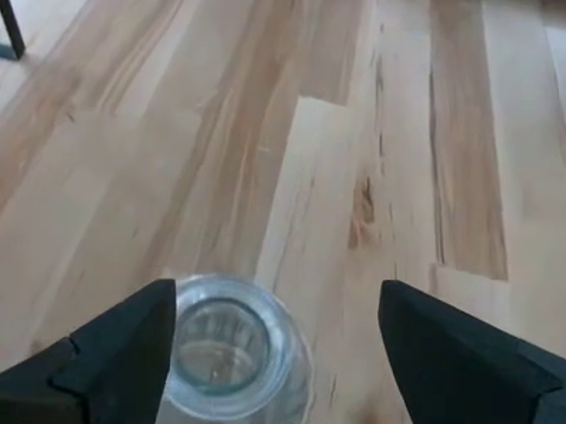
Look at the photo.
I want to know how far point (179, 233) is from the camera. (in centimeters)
23.6 centimeters.
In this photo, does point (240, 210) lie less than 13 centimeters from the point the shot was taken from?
Nope.
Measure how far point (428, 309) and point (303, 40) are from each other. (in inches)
~11.4 inches
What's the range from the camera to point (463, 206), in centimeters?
About 28.1 centimeters.
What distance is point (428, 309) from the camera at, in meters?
The depth is 0.090 meters.
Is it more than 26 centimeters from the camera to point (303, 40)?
Yep.
